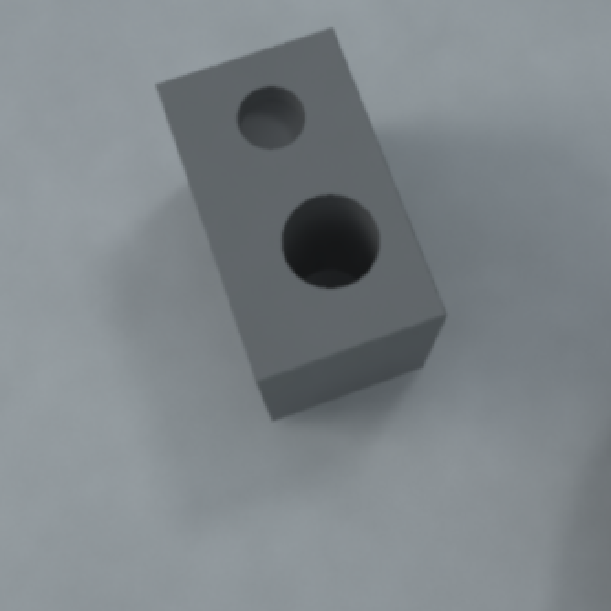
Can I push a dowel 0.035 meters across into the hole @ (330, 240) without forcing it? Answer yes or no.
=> No
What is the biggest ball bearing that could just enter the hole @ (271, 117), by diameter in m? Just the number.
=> 0.018
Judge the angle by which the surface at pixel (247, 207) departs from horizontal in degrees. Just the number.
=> 0
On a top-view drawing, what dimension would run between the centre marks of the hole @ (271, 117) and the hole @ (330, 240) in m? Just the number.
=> 0.036
